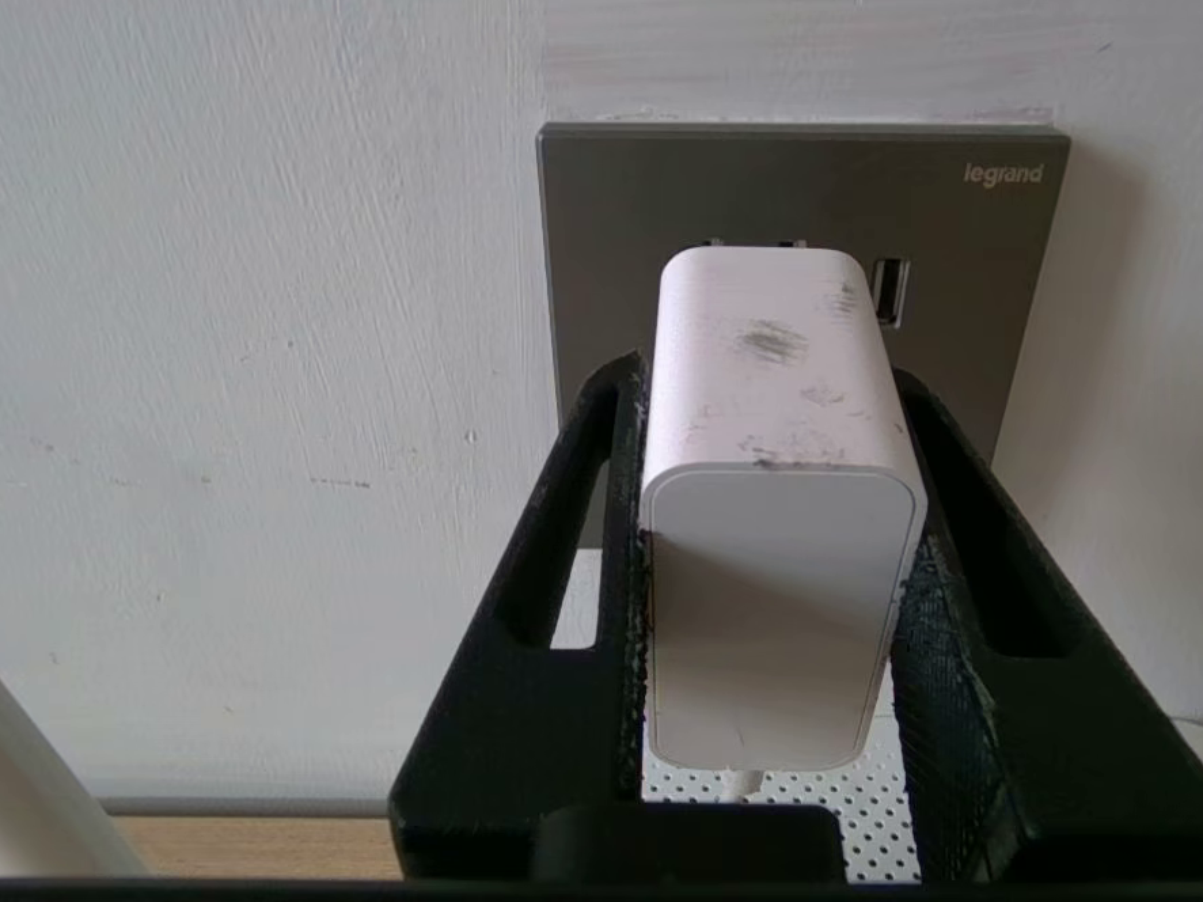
How far apart are the white adapter located at <774, 495> and the dark grey wall socket located at <652, 208> in real space, point to point? Tell me briefly. Close to 7.3 cm.
Is the white adapter located at <774, 495> small enough across to fit a 1.4 cm opening? Yes or no? No.
Give an estimate of the overall length of the white adapter located at <774, 495>. Tell me briefly. Approximately 6.8 cm.
The white adapter located at <774, 495> is how far from the camera? Answer in a sentence. The depth is 8.7 cm.
